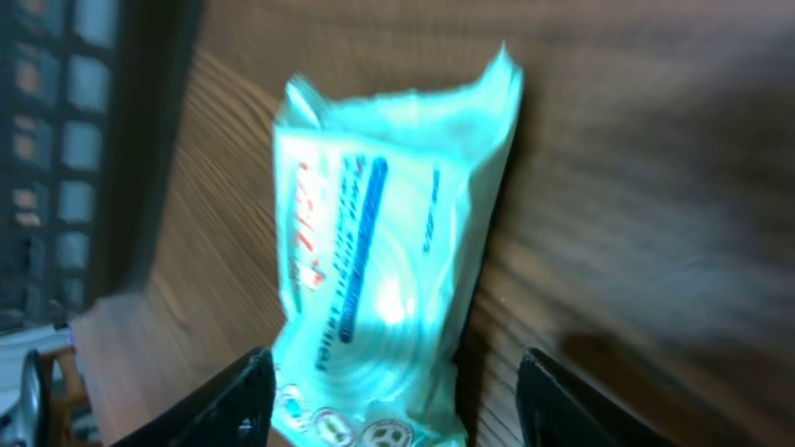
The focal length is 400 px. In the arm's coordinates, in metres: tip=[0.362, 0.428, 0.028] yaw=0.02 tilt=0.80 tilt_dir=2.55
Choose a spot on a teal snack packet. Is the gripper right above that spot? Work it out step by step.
Teal snack packet: at (390, 159)
Where the gripper would land: (424, 355)
Error right in the image: about -0.008 m
Error up in the image: about 0.050 m
Image right, in the arm's axes = (cos(yaw), sin(yaw)) = (cos(0.02), sin(0.02)) = (1.000, 0.020)
Image up, in the arm's axes = (-sin(yaw), cos(yaw)) = (-0.020, 1.000)
Move = error right * image right + error up * image up = -0.008 * (1.000, 0.020) + 0.050 * (-0.020, 1.000) = (-0.009, 0.050) m
Goal = tip + move = (0.362, 0.428) + (-0.009, 0.050) = (0.353, 0.478) m
Length of the move = sqrt((-0.009)^2 + 0.050^2) = 0.051 m
Lined up (within 0.02 m)? 0.051 >= 0.02, so no
